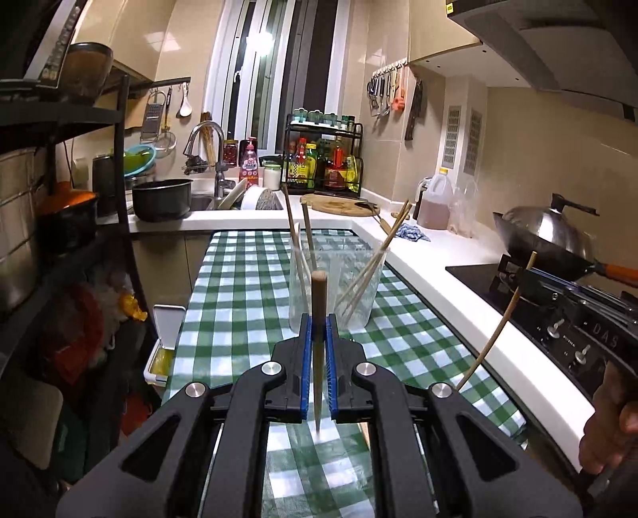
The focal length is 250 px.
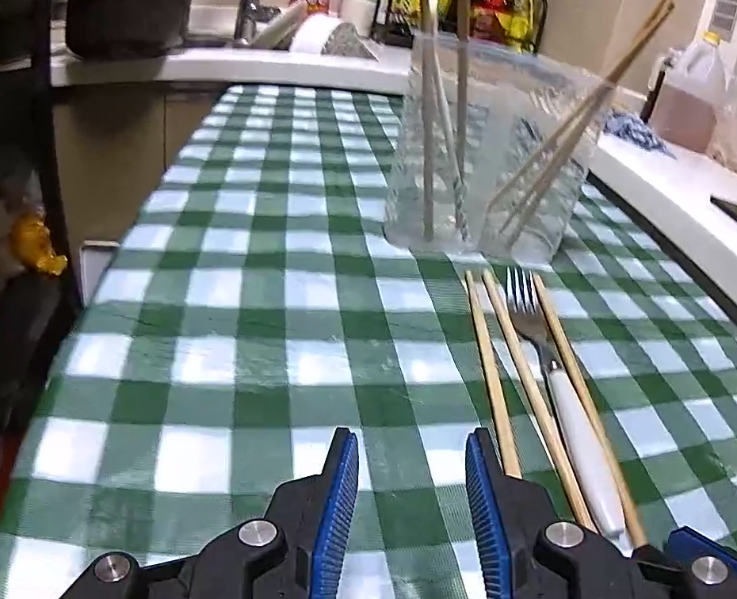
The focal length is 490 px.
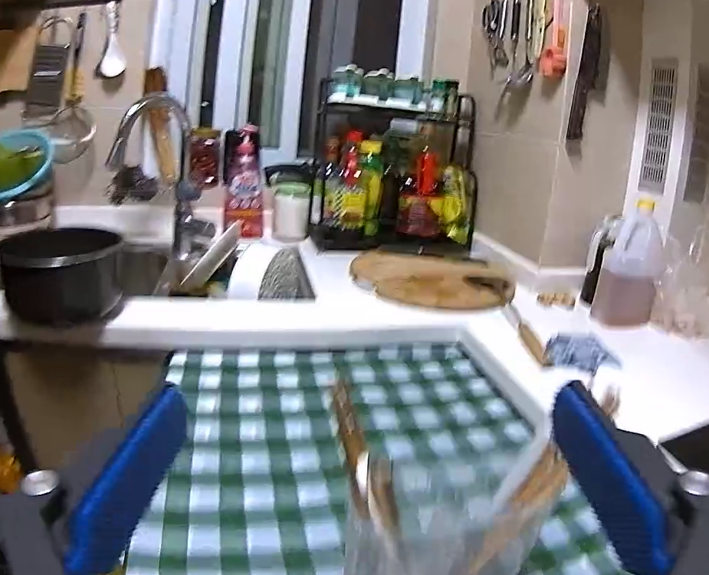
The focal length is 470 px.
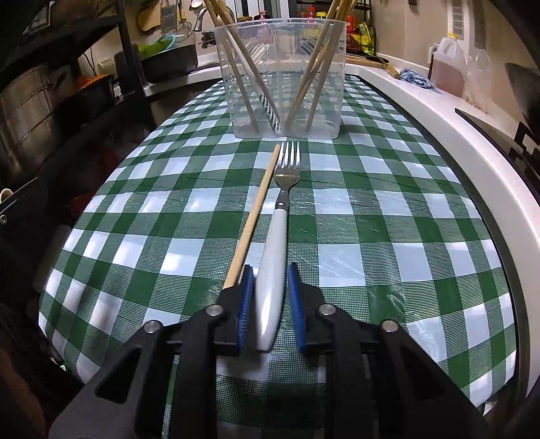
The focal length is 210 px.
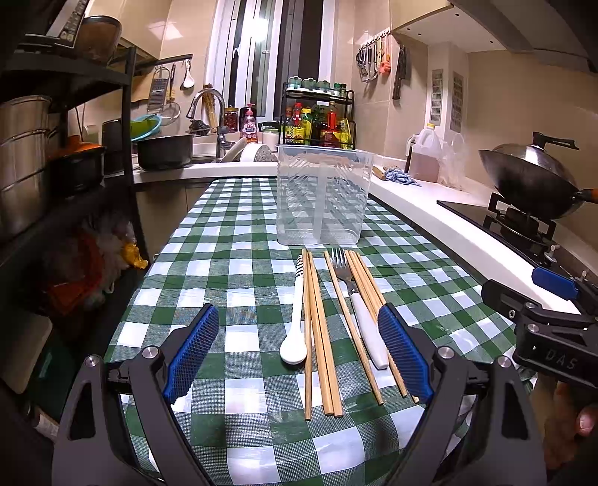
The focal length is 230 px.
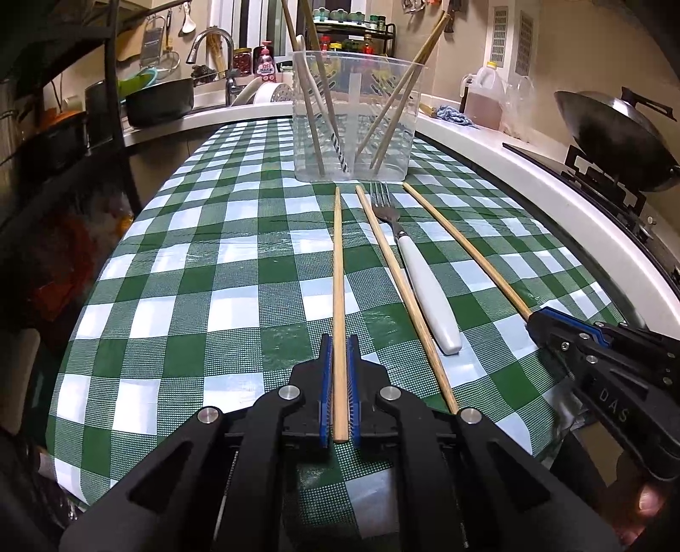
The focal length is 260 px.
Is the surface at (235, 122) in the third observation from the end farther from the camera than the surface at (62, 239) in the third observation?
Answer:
No.
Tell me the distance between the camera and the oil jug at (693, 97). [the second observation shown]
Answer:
0.70 m.
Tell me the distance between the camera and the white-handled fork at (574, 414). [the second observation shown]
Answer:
0.22 m.
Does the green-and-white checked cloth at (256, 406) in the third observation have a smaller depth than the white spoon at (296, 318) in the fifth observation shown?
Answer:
No.
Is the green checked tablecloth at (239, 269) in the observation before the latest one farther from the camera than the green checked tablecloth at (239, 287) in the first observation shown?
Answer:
No.
